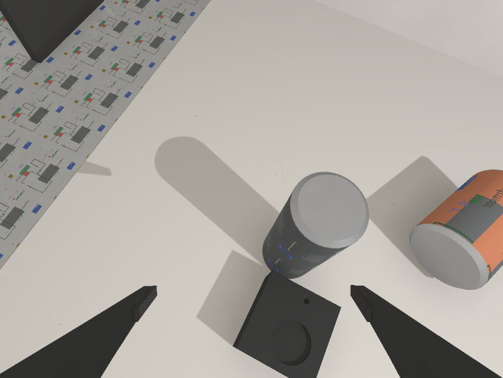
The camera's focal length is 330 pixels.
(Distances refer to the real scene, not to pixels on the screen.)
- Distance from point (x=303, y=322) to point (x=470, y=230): 0.166 m
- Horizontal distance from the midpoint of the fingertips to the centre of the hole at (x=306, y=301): 0.062 m
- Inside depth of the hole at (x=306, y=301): 0.004 m
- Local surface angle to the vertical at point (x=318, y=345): 90 deg
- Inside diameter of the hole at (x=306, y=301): 0.005 m
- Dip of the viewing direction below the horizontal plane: 65 deg
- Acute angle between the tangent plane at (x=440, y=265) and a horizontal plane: 90 deg
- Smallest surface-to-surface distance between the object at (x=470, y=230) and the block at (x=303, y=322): 0.110 m
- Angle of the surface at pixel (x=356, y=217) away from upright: 90 deg
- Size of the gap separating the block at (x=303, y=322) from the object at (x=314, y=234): 0.006 m
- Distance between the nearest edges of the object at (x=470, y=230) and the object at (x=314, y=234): 0.095 m
